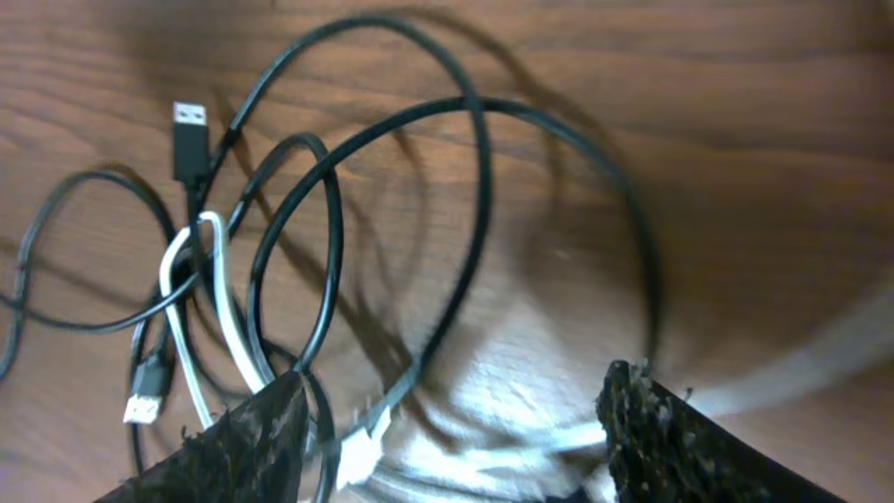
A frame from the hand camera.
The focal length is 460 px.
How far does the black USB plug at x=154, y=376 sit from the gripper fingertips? 19.1 cm
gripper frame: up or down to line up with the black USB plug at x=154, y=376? down
